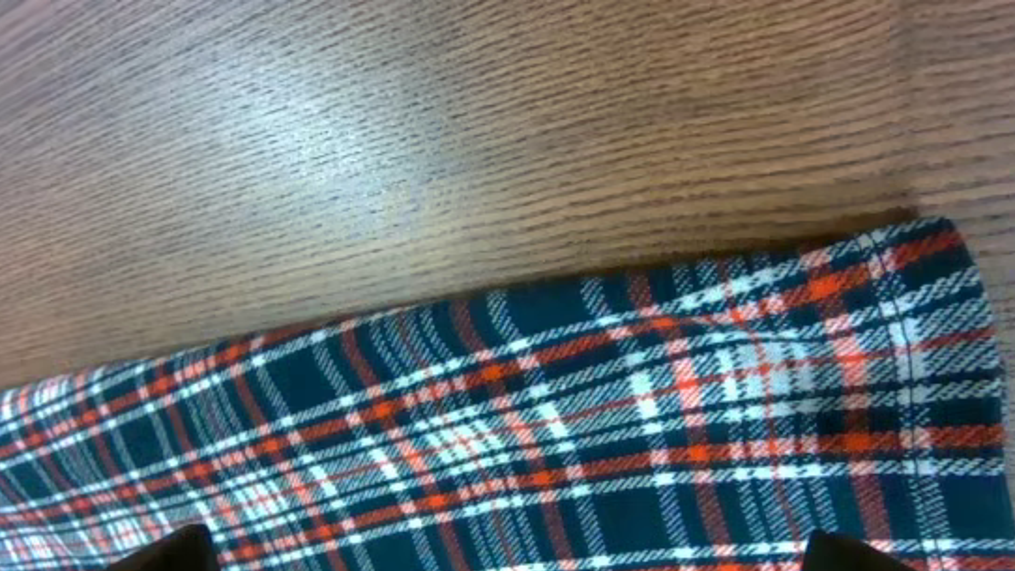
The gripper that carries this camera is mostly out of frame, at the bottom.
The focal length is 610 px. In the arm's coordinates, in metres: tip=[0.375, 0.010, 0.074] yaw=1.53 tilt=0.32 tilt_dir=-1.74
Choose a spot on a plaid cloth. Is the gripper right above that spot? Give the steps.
Plaid cloth: pixel (512, 478)
Where the gripper would land: (612, 365)
Gap right in the image ≈ -0.029 m
Gap up in the image ≈ -0.045 m
Image right, in the arm's axes = (cos(yaw), sin(yaw)) = (cos(1.53), sin(1.53)) = (0.041, 0.999)
Image up, in the arm's axes = (-sin(yaw), cos(yaw)) = (-0.999, 0.041)
Move = gap right × image right + gap up × image up = -0.029 × (0.041, 0.999) + (-0.045) × (-0.999, 0.041) = (0.044, -0.031) m
Goal = tip + move = (0.375, 0.010) + (0.044, -0.031) = (0.419, -0.021) m
Length of the move = √(0.044² + (-0.031)²) = 0.054 m
Lined up (within 0.02 m)? 0.054 ≥ 0.02, so no
